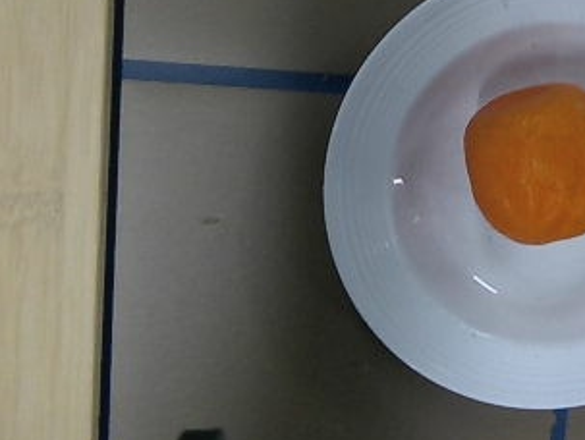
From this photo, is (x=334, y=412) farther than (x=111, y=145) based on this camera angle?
Yes

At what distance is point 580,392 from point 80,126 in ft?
0.910

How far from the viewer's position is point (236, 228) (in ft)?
1.503

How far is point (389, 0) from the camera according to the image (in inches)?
16.85

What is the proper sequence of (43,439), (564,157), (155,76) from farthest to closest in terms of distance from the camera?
(43,439) > (155,76) > (564,157)

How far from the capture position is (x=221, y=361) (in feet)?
1.559

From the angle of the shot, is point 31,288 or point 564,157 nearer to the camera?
point 564,157

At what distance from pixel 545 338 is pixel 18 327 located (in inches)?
10.17

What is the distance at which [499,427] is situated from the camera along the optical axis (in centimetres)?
48.3

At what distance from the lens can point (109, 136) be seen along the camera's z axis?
445mm

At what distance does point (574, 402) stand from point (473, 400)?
55 millimetres

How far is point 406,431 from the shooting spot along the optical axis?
48.4 centimetres

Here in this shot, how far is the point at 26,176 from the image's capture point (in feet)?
1.456

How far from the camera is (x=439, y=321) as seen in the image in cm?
44.2

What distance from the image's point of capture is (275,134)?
44.6 cm

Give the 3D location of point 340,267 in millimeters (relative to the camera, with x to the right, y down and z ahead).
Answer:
(23, 22, 427)

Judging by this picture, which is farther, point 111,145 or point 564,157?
point 111,145

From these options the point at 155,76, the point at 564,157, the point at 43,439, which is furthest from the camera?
the point at 43,439

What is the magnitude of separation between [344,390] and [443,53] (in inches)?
7.32

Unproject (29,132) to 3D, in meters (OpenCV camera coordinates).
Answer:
(-0.121, -0.042, 0.439)

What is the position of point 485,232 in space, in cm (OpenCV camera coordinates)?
(9.8, 0.7, 44.9)

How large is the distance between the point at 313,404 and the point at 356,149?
144 mm

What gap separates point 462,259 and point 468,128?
7.1 centimetres
